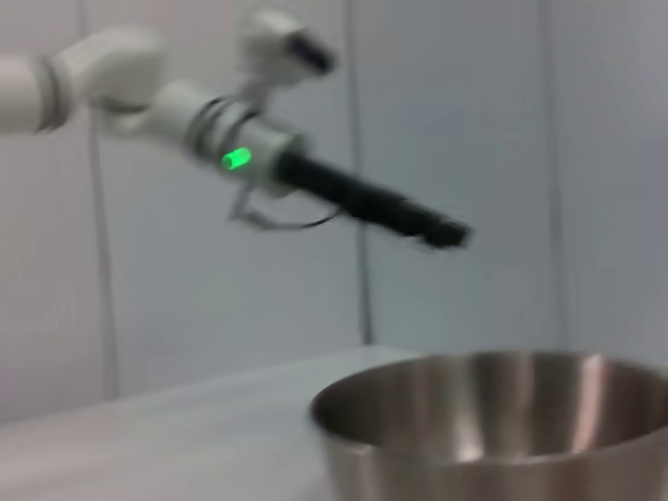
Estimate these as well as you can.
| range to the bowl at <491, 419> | 46.2 centimetres |
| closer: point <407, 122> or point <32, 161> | point <32, 161> |
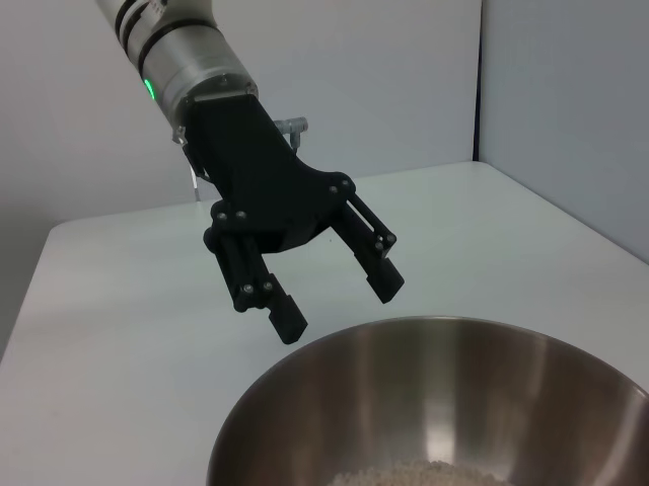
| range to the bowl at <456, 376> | 39.2 centimetres |
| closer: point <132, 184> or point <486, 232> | point <486, 232> |
